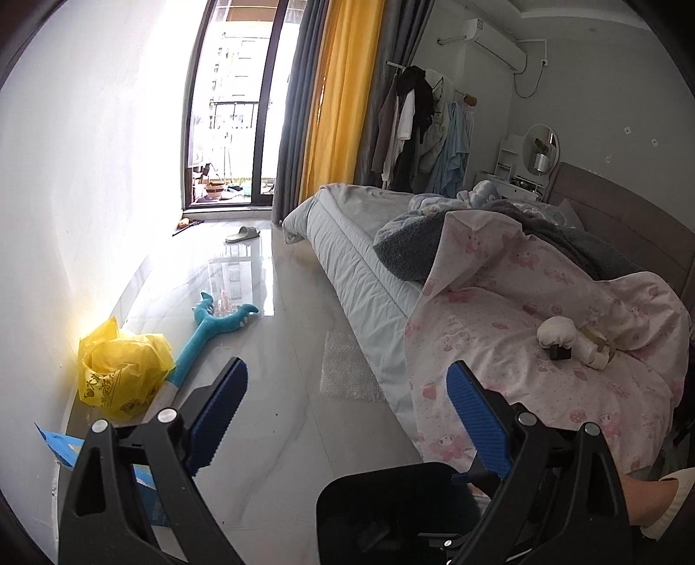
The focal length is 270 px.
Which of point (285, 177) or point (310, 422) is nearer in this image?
point (310, 422)

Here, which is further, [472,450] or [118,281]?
[118,281]

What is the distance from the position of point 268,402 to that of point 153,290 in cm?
80.4

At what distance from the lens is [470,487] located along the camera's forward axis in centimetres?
27.7

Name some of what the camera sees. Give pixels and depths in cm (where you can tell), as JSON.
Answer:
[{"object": "teal plush toy", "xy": [209, 330], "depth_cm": 82.1}, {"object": "yellow plastic bag", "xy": [117, 370]}, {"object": "pink quilt", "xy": [521, 348], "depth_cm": 32.0}, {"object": "slipper", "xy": [243, 234], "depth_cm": 161.0}]

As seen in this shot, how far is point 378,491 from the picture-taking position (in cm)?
28.6

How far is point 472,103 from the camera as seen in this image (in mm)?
1745

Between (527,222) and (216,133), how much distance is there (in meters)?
2.923

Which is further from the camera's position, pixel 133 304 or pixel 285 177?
pixel 285 177

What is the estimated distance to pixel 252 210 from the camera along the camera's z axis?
195.3 cm

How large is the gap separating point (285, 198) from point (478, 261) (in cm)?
162.2

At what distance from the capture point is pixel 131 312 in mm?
853

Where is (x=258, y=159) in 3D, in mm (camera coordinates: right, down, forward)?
(-694, -1031, 1886)

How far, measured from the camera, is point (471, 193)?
82.1cm

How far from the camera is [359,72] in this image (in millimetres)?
1457

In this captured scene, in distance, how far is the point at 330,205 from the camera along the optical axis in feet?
3.295

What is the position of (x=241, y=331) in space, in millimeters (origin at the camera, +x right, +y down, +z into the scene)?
(-374, 155, 904)

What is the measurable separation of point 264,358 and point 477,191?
910 mm
